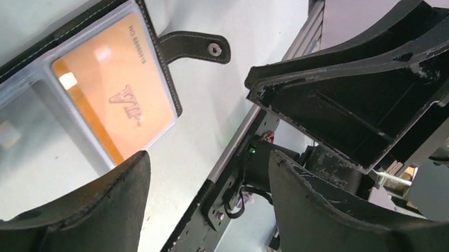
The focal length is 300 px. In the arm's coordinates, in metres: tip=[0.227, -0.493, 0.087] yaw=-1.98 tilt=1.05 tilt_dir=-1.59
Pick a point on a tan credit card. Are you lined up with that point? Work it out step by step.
Tan credit card: pixel (108, 74)
Going straight down, the gripper lands at: (117, 121)
Offset right in the image: about 0.000 m
Offset up in the image: about 0.030 m
Image right, in the arm's axes = (cos(yaw), sin(yaw)) = (cos(-1.98), sin(-1.98)) = (-0.398, -0.917)
Image up, in the arm's axes = (-sin(yaw), cos(yaw)) = (0.917, -0.398)
Move = offset right * image right + offset up * image up = 0.000 * (-0.398, -0.917) + 0.030 * (0.917, -0.398) = (0.028, -0.012) m
Target = tip + move = (0.227, -0.493) + (0.028, -0.012) = (0.255, -0.505) m
Distance to move = sqrt(0.028^2 + (-0.012)^2) = 0.030 m
Lined up (within 0.02 m)? 0.030 >= 0.02, so no
